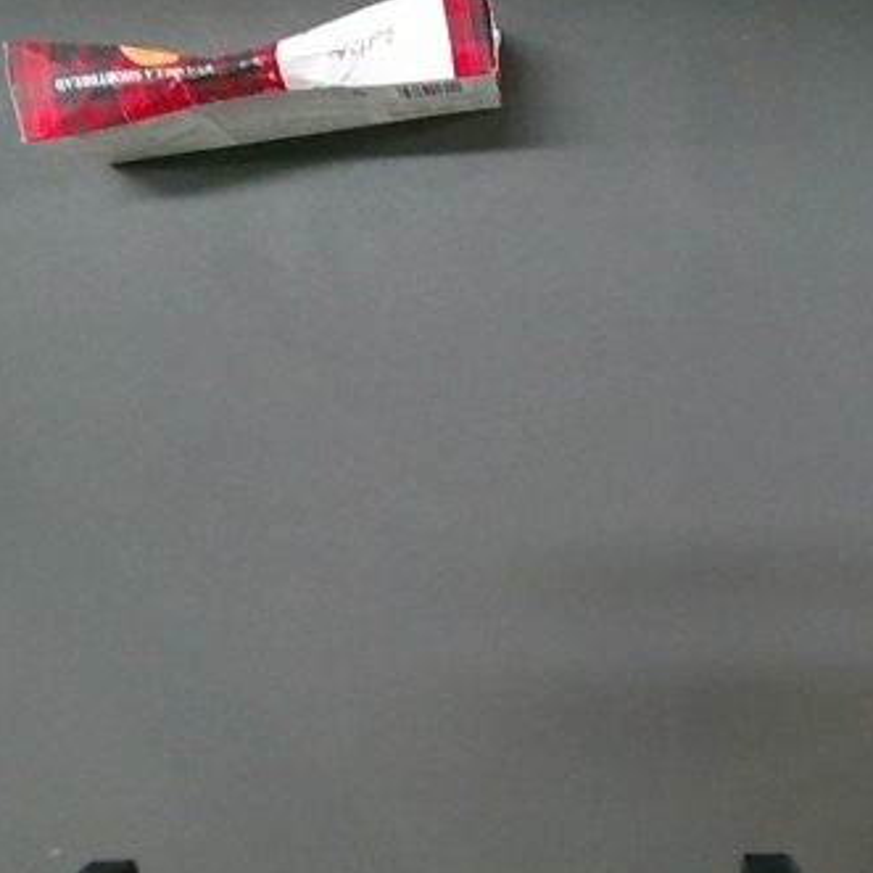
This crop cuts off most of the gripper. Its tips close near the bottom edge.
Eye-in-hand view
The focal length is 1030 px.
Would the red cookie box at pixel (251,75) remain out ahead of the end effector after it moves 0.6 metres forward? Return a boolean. false
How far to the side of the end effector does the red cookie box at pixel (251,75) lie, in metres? left: 0.097 metres
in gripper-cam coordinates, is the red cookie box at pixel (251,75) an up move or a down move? up
